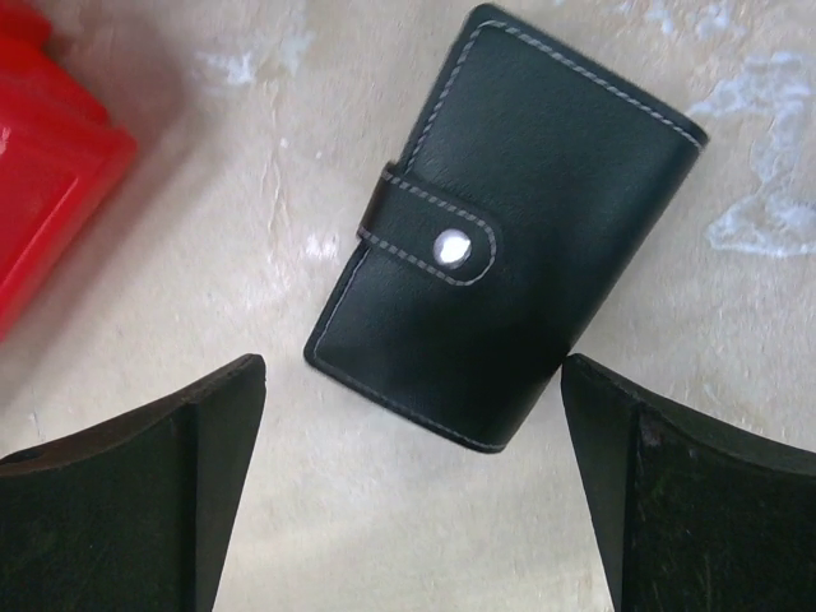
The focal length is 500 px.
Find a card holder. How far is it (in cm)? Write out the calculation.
Location: (539, 168)
Opposite edges: (398, 412), (597, 63)
Size in pixels = √((597 − 398)² + (412 − 63)²) = 402 px
True size ≈ 10.6 cm
Depth = focal length × true size ÷ size in pixels = 500 × 10.6 ÷ 402 = 13.2 cm
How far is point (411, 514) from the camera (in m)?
0.20
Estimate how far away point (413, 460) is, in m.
0.19
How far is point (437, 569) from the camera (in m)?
0.20
